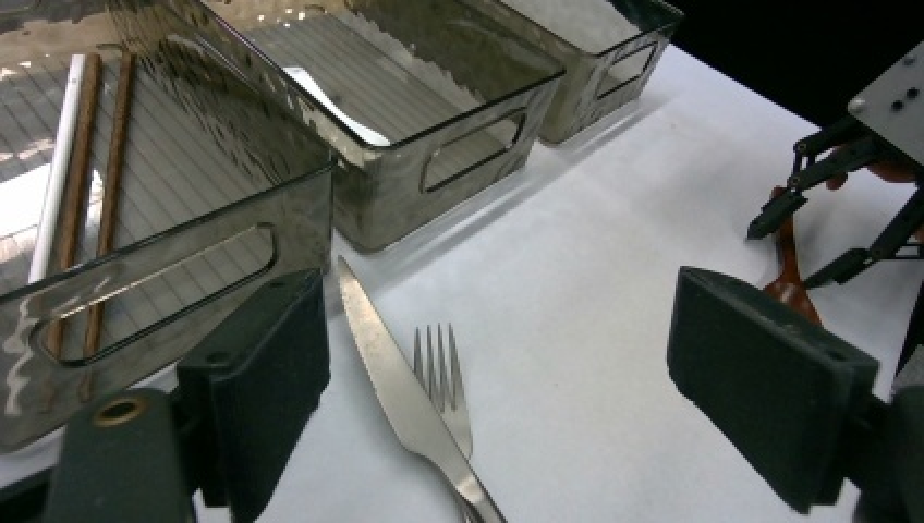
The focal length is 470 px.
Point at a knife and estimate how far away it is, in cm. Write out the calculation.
Pixel: (415, 419)
Opposite edges: (384, 411), (421, 389)
Span in pixels = √((421 − 384)² + (411 − 389)²) = 43 px
True span ≈ 1.9 cm
Depth = focal length × true span ÷ span in pixels = 470 × 1.9 ÷ 43 = 20.8 cm
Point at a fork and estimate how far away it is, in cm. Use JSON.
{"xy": [447, 397], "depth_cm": 22.4}
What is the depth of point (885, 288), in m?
0.345
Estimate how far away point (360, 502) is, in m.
0.190
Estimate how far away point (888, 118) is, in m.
0.278
